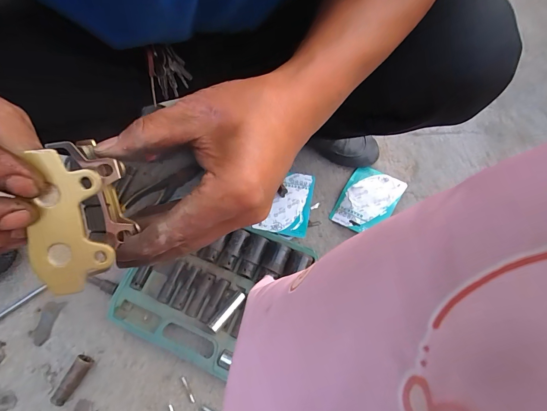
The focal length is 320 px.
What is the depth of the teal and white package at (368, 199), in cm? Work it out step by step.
Edge pixels: (382, 173), (352, 231)
Physical size: about 13.0 cm
Size in the image = sqrt((382 - 352)^2 + (231 - 173)^2) = 65 px
Distance from the camera = focal length * physical size / size in the image = 320 * 13.0 / 65 = 64.0 cm
